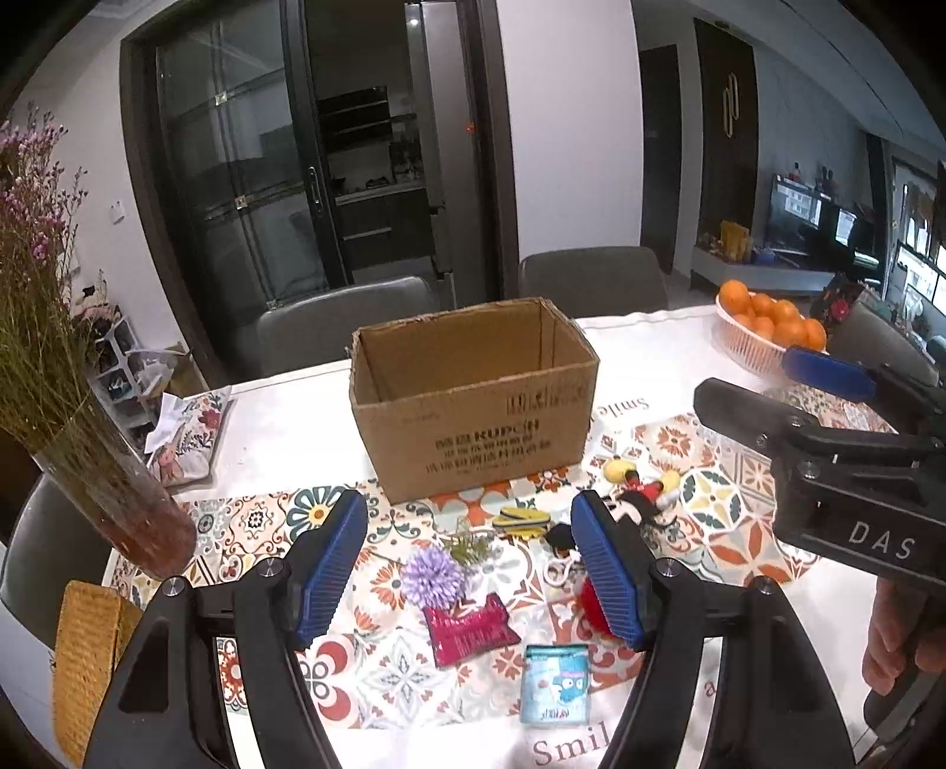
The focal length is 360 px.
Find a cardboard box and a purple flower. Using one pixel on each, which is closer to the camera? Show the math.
Cardboard box: at (474, 396), depth ≈ 31.3 cm
Purple flower: at (431, 578), depth ≈ 27.8 cm
Compare the depths: 27.8 < 31.3
Answer: purple flower
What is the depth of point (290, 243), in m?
1.294
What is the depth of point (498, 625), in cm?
26.6
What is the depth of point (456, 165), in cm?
132.5
